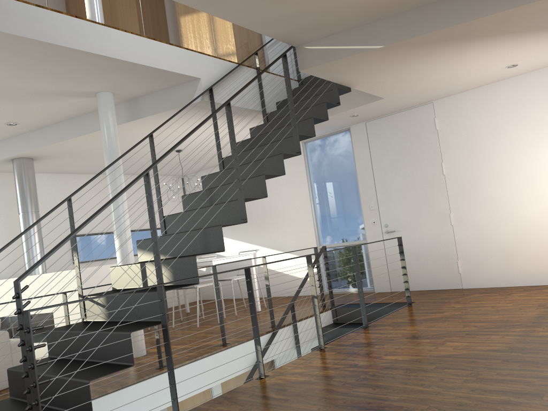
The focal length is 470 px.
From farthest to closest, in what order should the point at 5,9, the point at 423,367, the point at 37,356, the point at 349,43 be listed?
the point at 37,356 → the point at 349,43 → the point at 5,9 → the point at 423,367

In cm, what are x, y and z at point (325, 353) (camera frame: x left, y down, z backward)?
(-37, 97, -340)

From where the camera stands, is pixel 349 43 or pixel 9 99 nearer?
pixel 349 43

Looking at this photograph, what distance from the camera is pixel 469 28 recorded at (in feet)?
11.5

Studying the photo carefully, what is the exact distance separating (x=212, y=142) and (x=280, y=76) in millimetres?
1320

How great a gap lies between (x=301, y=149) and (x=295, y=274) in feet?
5.96

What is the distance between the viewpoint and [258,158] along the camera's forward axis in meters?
4.05

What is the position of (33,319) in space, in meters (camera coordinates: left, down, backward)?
(2.43, 1.03, -4.80)

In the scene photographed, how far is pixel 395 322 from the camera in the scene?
4119mm

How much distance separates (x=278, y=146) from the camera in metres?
3.90

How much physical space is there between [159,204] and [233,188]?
628mm

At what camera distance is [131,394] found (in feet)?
11.0

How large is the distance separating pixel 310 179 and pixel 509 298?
3.13 m

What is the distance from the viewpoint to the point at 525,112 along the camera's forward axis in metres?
4.94

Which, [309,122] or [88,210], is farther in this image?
[88,210]

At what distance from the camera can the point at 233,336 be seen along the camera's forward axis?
4.51m

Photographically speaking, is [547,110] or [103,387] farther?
[547,110]

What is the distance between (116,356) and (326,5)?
2.61 m

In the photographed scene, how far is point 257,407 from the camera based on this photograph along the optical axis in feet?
8.15

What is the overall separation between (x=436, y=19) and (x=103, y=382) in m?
3.60

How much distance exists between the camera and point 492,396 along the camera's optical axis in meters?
2.18

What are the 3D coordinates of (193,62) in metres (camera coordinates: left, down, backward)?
(0.72, -1.40, -4.27)

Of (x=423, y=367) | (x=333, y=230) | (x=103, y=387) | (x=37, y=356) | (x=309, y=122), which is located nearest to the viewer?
(x=423, y=367)
